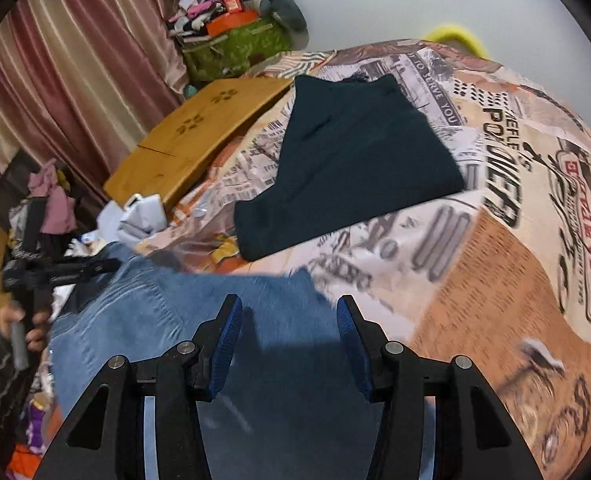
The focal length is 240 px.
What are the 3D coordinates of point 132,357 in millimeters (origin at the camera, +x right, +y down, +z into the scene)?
(-128, 93, 142)

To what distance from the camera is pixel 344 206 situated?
0.219m

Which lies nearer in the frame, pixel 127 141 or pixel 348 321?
pixel 348 321

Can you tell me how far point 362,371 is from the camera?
0.074m

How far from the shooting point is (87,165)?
997 mm

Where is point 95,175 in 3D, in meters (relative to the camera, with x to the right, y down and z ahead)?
(-1.223, -0.407, 1.070)

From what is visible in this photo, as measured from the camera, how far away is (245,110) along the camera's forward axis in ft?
1.633

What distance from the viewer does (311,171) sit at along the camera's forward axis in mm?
297

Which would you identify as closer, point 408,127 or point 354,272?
point 354,272

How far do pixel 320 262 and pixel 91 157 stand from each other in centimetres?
154.3

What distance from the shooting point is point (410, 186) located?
0.182m

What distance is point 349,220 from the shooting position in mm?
202

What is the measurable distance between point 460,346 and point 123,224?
491mm

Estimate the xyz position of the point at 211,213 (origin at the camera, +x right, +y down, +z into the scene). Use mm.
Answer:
(-115, -36, 316)

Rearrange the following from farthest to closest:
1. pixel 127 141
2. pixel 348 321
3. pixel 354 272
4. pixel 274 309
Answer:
1. pixel 127 141
2. pixel 354 272
3. pixel 274 309
4. pixel 348 321

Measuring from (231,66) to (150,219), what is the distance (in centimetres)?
120.1

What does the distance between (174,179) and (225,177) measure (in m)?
0.158

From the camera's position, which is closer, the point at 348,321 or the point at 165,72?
the point at 348,321

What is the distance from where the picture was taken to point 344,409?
4.08 inches

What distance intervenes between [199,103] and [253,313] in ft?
2.236

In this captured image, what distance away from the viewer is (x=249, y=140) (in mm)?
364

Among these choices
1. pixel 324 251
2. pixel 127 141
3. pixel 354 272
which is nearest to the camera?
pixel 354 272

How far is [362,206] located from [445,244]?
3.13 inches
